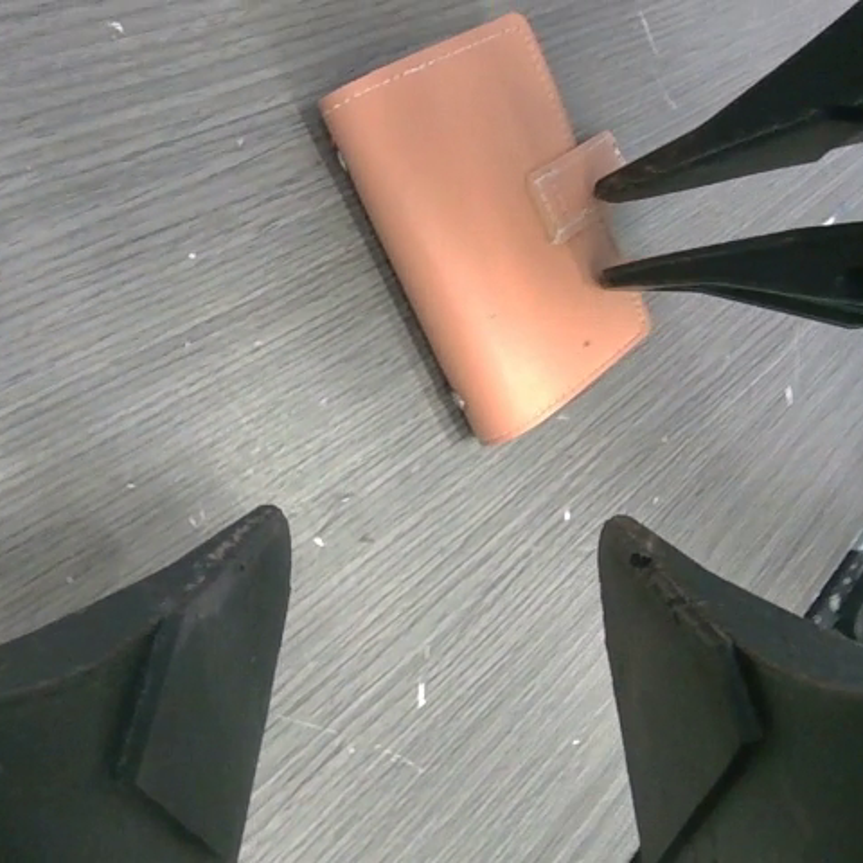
| the card holder located at <473, 171> distance (gripper tips) | 10.7 cm |
